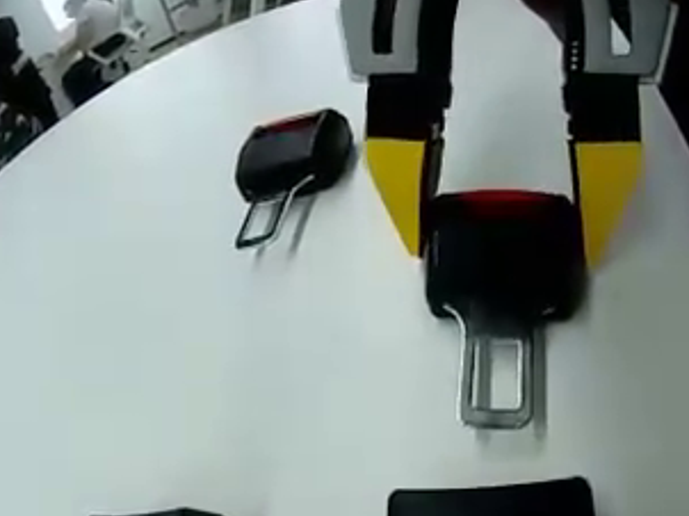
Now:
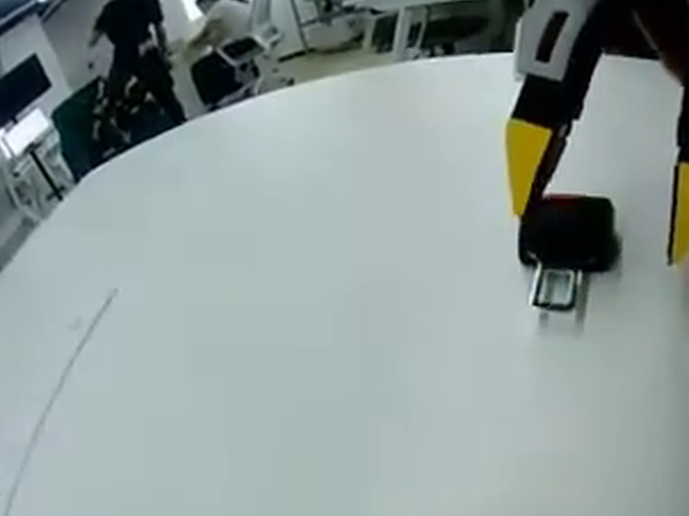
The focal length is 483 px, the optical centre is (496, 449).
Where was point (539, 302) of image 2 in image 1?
[239, 241]
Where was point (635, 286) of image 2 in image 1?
[353, 193]
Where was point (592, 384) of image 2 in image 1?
[284, 315]
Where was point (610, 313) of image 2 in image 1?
[318, 231]
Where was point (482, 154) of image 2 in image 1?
[242, 103]
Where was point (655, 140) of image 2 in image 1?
hidden
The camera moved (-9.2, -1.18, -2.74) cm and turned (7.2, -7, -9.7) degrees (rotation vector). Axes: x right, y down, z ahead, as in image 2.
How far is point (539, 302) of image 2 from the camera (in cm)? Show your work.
Same point in image 1: (239, 241)
Lens distortion: too large to triangulate
Estimated depth ≈ 21.8 cm
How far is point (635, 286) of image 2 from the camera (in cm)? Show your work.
Same point in image 1: (353, 193)
Lens distortion: too large to triangulate
Estimated depth ≈ 22.9 cm
